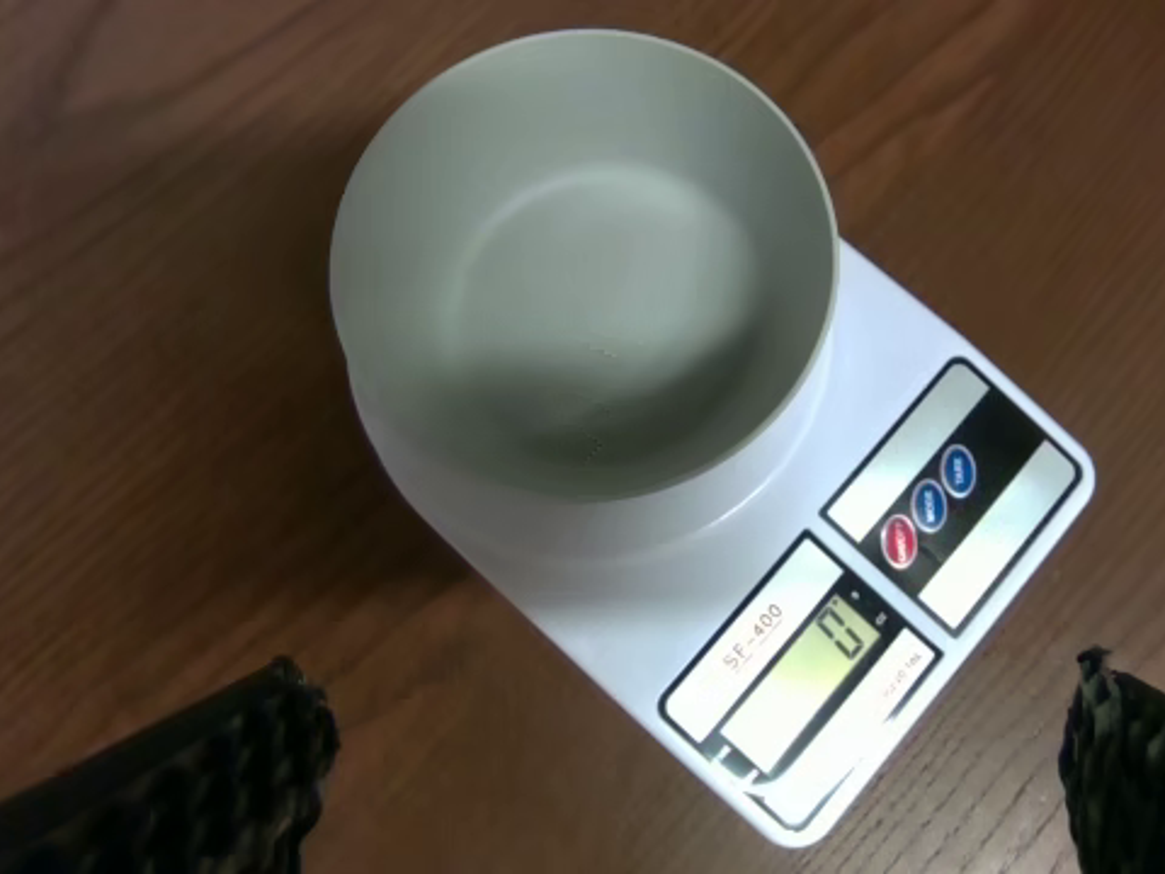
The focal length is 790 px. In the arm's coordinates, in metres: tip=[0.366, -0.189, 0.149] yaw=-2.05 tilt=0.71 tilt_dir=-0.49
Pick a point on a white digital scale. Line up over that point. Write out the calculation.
White digital scale: pixel (773, 598)
Where the gripper would land: (690, 672)
Offset right in the image: about 0.024 m
Offset up in the image: about 0.021 m
Image right, in the arm's axes = (cos(yaw), sin(yaw)) = (cos(-2.05), sin(-2.05)) = (-0.461, -0.887)
Image up, in the arm's axes = (-sin(yaw), cos(yaw)) = (0.887, -0.461)
Move = offset right * image right + offset up * image up = 0.024 * (-0.461, -0.887) + 0.021 * (0.887, -0.461) = (0.008, -0.031) m
Target = tip + move = (0.366, -0.189) + (0.008, -0.031) = (0.374, -0.220) m
Distance to move = sqrt(0.008^2 + (-0.031)^2) = 0.032 m
Lined up before the move (within 0.02 m)? 0.032 >= 0.02, so no
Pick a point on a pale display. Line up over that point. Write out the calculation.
Pale display: pixel (836, 639)
Where the gripper would land: (690, 672)
Offset right in the image: about 0.043 m
Offset up in the image: about 0.010 m
Image right, in the arm's axes = (cos(yaw), sin(yaw)) = (cos(-2.05), sin(-2.05)) = (-0.461, -0.887)
Image up, in the arm's axes = (-sin(yaw), cos(yaw)) = (0.887, -0.461)
Move = offset right * image right + offset up * image up = 0.043 * (-0.461, -0.887) + 0.010 * (0.887, -0.461) = (-0.011, -0.043) m
Target = tip + move = (0.366, -0.189) + (-0.011, -0.043) = (0.355, -0.232) m
Distance to move = sqrt((-0.011)^2 + (-0.043)^2) = 0.044 m
Lined up before the move (within 0.02 m)? 0.044 >= 0.02, so no
